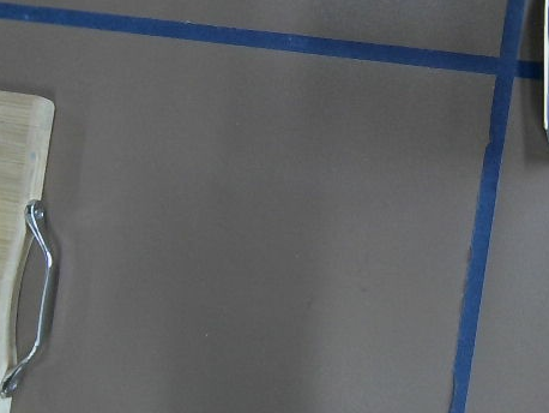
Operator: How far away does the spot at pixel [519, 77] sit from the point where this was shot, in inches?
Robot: 12.6 in
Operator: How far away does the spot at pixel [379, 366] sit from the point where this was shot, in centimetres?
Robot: 33.0 cm
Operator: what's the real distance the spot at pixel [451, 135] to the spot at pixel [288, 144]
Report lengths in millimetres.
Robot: 97 mm
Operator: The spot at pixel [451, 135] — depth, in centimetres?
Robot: 32.5 cm
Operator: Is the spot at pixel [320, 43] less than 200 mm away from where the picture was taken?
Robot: No
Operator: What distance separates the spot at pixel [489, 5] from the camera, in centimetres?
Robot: 32.3 cm
